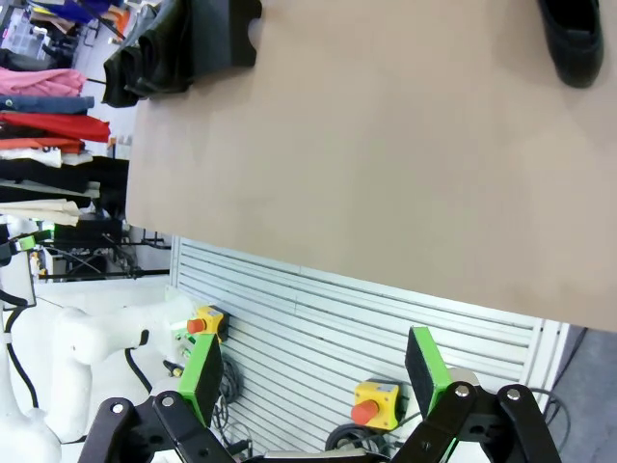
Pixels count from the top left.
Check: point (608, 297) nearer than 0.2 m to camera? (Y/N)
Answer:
N
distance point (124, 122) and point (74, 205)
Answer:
Point (74, 205) lies at a distance from point (124, 122) of about 1.790 m.
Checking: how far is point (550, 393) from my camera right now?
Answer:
Looking through the camera, point (550, 393) is about 0.427 m away.
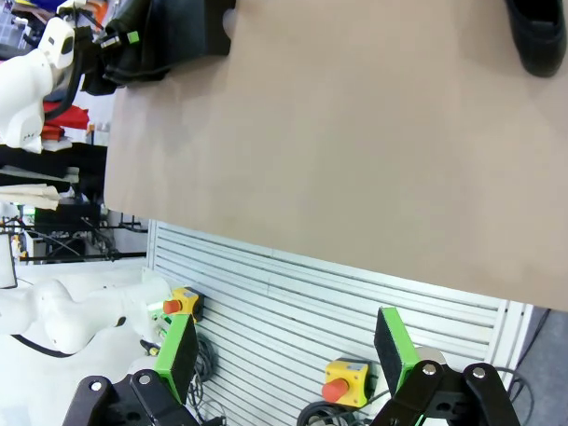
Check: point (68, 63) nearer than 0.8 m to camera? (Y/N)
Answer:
Y
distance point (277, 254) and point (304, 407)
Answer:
Point (304, 407) lies at a distance from point (277, 254) of about 0.358 m.
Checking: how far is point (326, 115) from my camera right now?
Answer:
Looking through the camera, point (326, 115) is about 0.504 m away.
